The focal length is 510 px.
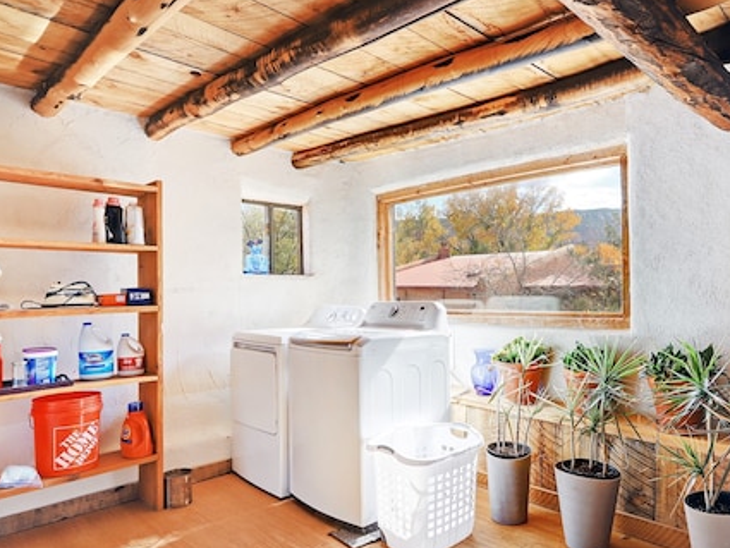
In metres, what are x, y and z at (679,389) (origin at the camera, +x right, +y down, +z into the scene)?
(1.32, 0.48, 1.97)

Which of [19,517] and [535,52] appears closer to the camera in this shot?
[535,52]

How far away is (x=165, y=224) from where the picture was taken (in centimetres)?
315

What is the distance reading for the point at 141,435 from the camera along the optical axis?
2784 mm

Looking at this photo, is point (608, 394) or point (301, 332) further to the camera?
point (301, 332)

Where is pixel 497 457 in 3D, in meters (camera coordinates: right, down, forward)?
(0.65, 0.89, 2.39)

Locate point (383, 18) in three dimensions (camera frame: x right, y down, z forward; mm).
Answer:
(70, -817, 1666)

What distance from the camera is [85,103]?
2.93m

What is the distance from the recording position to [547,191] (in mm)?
2880

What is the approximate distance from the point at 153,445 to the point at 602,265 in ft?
8.41

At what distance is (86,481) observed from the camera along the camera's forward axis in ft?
9.34

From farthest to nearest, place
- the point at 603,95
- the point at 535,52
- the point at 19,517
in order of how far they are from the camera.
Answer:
1. the point at 19,517
2. the point at 603,95
3. the point at 535,52

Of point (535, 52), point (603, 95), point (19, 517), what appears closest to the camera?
point (535, 52)

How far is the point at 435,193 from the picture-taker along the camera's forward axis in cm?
350

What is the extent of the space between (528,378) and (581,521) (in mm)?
786

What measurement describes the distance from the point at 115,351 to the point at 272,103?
5.18 feet

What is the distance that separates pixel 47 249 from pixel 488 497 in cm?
258

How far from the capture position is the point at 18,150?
2.76m

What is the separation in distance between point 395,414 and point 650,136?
1845 millimetres

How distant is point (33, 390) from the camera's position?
244cm

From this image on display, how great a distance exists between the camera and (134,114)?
10.1 feet

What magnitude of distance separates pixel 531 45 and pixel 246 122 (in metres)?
1.82

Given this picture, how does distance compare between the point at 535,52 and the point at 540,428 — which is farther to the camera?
the point at 540,428
